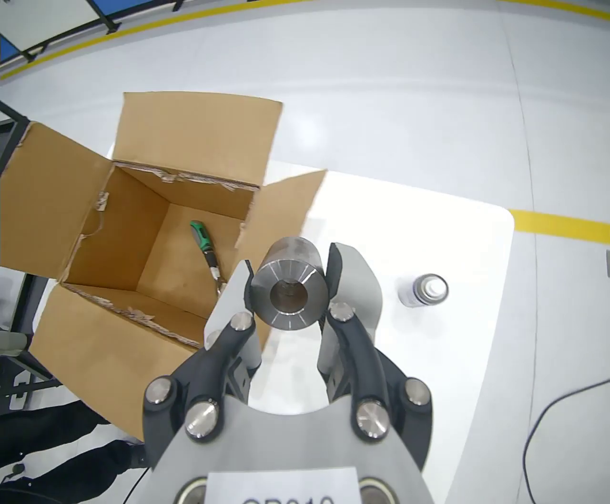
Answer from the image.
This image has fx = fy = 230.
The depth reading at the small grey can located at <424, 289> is 30.2 cm.
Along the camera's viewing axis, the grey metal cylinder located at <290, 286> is 10.9 cm out.
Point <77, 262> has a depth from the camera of 38.3 cm.
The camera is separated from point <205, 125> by 33.7 cm.
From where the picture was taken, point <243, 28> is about 156.2 cm away.
